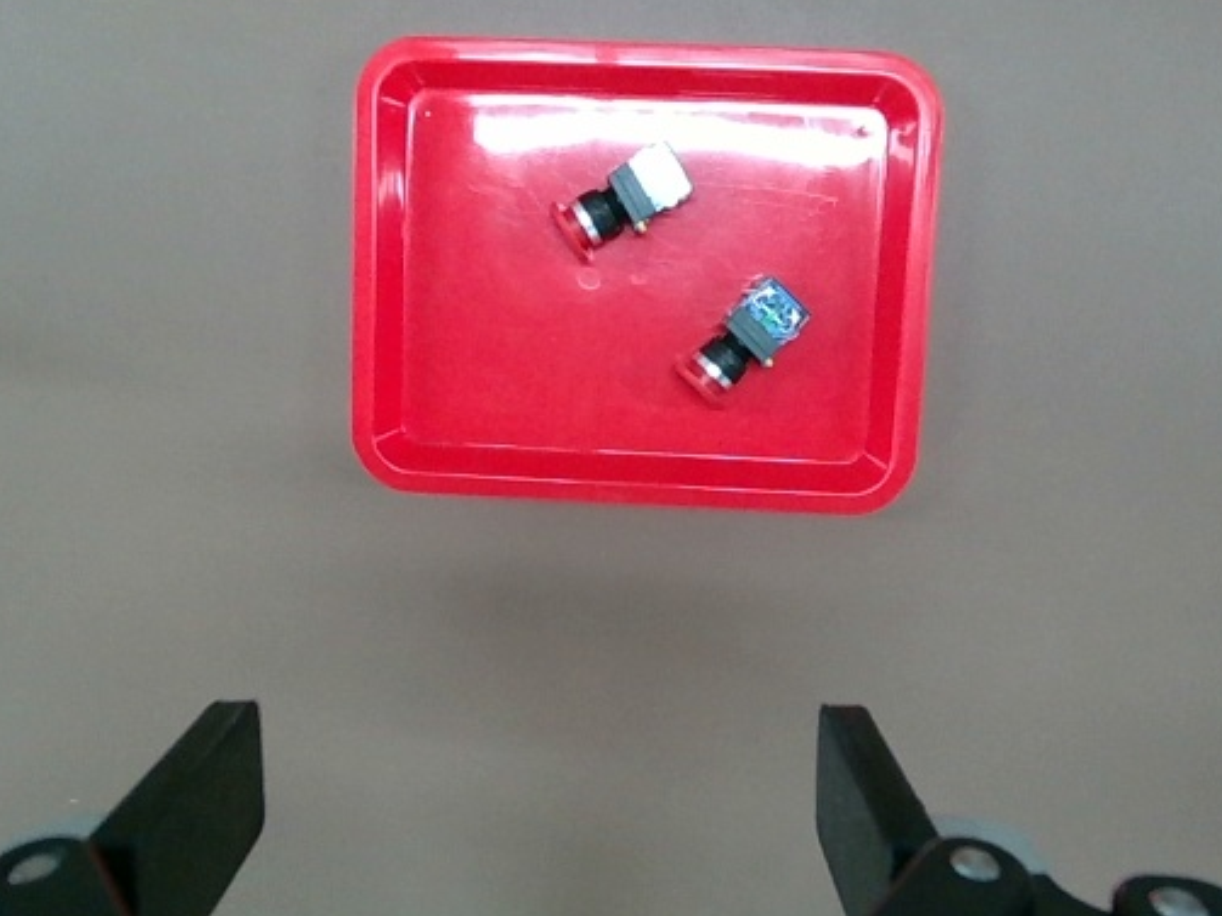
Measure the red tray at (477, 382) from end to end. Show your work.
Real size ≈ 32.9 cm
Edge pixels: (353, 263), (929, 286)
Size in pixels = √((929 - 353)² + (286 - 263)²) = 576 px
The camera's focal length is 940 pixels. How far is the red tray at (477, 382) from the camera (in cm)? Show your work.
Depth = focal length × real size / size in pixels = 940 × 32.9 / 576 = 53.7 cm
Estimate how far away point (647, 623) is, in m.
0.593
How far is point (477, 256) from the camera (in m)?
0.568
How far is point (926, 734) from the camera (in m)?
0.595
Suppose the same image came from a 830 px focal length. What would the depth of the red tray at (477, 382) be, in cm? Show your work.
Depth = focal length × real size / size in pixels = 830 × 32.9 / 576 = 47.4 cm
